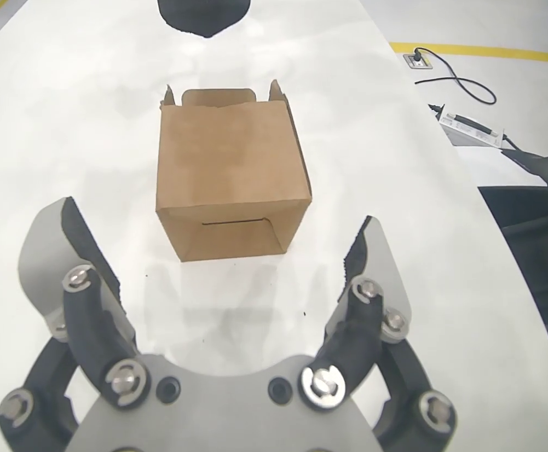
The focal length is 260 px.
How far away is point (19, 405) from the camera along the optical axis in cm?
5.5

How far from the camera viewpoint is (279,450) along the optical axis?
53 mm

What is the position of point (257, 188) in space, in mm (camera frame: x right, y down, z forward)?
(-8, -18, 126)

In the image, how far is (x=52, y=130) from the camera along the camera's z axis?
9.05 inches

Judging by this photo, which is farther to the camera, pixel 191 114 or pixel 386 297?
pixel 191 114

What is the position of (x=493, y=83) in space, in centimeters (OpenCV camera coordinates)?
(110.3, -70.8, 136.9)

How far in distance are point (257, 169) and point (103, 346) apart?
0.10m

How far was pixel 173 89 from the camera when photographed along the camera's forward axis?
27.9 cm

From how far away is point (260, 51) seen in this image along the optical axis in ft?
1.09

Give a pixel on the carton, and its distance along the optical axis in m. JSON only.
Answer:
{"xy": [230, 168], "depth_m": 0.127}

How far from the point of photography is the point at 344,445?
5.6cm

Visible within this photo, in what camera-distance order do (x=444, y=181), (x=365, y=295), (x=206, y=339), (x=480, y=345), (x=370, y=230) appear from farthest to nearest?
1. (x=444, y=181)
2. (x=480, y=345)
3. (x=206, y=339)
4. (x=370, y=230)
5. (x=365, y=295)

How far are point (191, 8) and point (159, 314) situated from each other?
0.656 ft

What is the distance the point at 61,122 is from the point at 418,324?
373mm

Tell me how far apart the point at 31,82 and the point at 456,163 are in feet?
1.61

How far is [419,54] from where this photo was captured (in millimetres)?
1425

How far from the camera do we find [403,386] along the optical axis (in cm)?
7.9

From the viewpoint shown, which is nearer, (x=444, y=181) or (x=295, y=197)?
(x=295, y=197)
